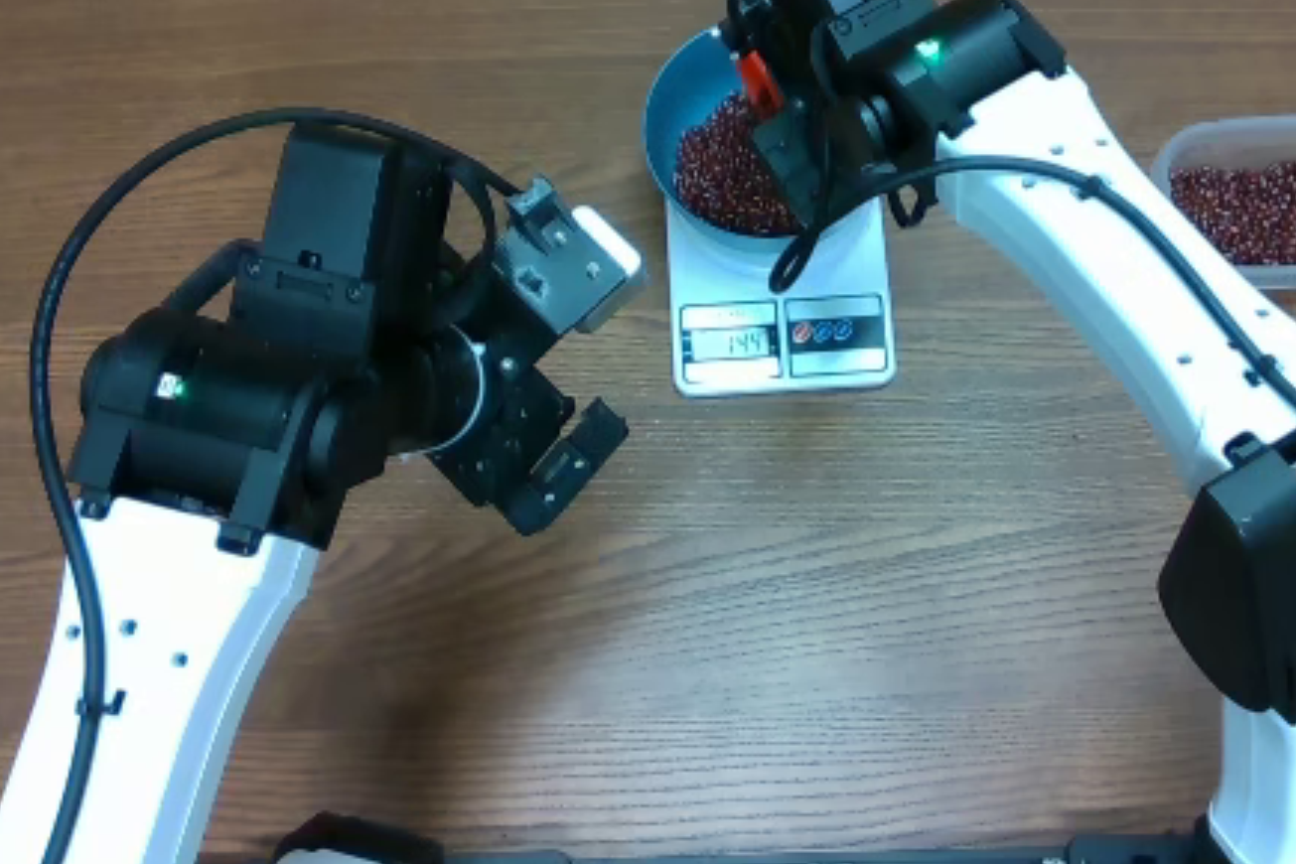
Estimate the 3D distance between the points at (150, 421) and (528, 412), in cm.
18.9
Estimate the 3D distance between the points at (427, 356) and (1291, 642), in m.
0.338
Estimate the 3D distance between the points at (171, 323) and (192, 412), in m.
0.034
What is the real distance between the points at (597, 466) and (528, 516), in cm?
3.9
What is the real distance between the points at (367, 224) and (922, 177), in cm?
23.9
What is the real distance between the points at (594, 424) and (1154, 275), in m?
0.246
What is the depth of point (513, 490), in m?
0.606
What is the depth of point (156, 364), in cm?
42.0
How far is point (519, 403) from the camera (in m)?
0.582
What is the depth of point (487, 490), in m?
0.588
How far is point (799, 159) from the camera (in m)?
0.738
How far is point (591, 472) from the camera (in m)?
0.595
